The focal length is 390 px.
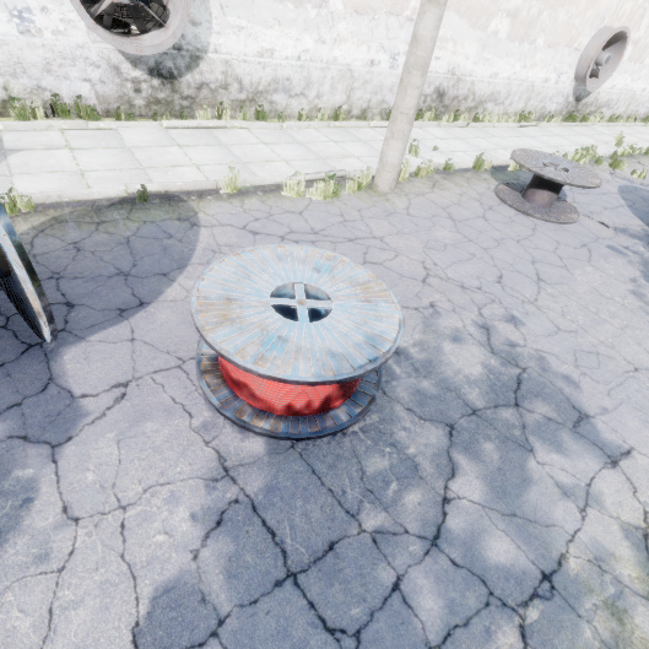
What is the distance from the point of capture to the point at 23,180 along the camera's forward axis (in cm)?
640

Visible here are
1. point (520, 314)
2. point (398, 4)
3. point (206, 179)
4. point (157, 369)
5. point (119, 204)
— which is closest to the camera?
point (157, 369)

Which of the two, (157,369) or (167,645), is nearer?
(167,645)

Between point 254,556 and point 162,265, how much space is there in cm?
394

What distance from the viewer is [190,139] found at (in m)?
8.97

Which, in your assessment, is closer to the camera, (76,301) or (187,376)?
(187,376)

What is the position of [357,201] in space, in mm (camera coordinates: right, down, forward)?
(672, -2447, 8024)

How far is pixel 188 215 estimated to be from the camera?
6517mm

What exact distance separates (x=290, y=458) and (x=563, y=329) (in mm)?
4698

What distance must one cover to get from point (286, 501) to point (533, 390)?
3.34m

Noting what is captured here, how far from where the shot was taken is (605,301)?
6.73 meters

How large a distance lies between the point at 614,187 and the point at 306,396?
1308cm

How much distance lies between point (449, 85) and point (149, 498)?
1522 centimetres

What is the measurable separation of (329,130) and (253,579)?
36.4ft

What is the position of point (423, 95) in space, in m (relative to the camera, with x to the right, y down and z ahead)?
(3.29, -7.53, 13.31)

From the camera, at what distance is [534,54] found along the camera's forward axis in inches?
584

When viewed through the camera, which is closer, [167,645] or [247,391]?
[167,645]

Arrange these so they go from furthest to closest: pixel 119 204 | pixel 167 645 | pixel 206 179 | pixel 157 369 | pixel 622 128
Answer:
pixel 622 128 → pixel 206 179 → pixel 119 204 → pixel 157 369 → pixel 167 645

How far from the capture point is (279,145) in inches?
380

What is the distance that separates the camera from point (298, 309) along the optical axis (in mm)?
3844

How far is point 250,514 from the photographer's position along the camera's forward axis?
3.15m

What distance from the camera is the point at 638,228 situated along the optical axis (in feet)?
31.6

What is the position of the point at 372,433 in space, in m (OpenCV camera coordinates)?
(0.49, 1.12, 3.92)
